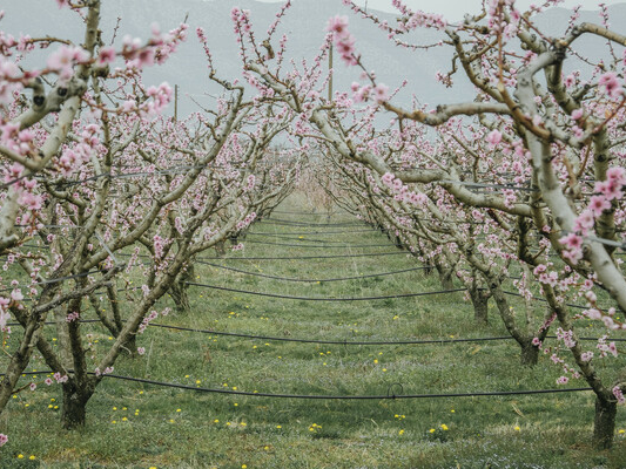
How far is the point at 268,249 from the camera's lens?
19.4 meters

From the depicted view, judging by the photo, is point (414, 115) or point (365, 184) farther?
point (365, 184)

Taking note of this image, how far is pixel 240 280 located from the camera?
14388mm

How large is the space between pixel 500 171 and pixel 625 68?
3.71m

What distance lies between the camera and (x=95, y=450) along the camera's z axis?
18.3 ft

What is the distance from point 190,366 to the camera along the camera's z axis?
27.8ft

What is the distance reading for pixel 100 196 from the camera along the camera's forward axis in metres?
4.81

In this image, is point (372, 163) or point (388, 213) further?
point (388, 213)

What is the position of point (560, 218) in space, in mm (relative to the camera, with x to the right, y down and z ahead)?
(1206, -77, 2628)

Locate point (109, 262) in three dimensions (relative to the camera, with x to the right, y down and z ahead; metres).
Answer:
(-2.60, 0.35, 6.74)

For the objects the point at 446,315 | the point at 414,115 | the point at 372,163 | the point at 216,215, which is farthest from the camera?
the point at 216,215

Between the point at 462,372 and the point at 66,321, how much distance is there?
5.72 m

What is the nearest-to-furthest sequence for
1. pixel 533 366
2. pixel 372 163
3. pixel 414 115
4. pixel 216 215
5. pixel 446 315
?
1. pixel 414 115
2. pixel 372 163
3. pixel 533 366
4. pixel 446 315
5. pixel 216 215

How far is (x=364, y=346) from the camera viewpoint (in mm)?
9756

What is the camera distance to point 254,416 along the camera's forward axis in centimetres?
697

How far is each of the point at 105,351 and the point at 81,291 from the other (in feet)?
16.2

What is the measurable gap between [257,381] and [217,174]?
11.4 ft

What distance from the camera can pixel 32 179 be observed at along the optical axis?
2838mm

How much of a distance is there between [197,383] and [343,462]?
296 cm

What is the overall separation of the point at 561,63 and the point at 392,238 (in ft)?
55.7

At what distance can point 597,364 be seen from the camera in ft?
28.3

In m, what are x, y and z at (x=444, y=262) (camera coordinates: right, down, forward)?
(3.10, 0.65, 12.65)
